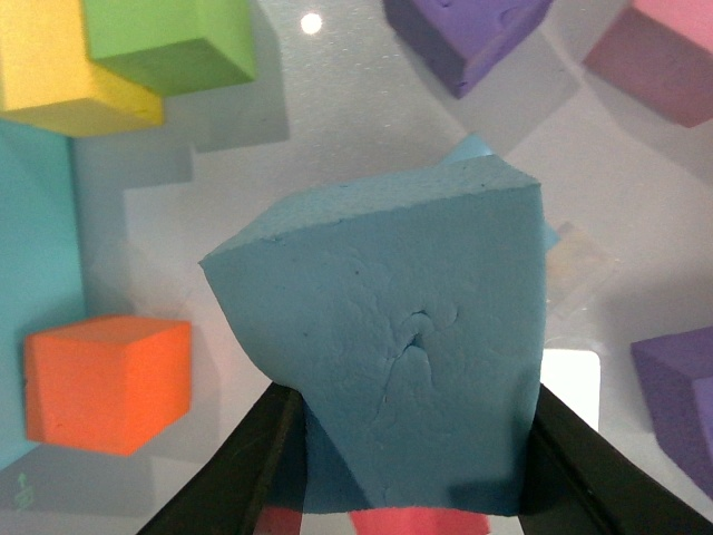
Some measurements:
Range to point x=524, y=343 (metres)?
0.076 m.
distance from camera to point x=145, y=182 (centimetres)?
27.8 cm.
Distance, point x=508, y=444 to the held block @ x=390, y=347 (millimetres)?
29 mm.
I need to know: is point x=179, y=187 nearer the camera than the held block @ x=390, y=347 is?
No.
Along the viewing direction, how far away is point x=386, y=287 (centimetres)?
7.8 cm.
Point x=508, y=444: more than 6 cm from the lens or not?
Yes.
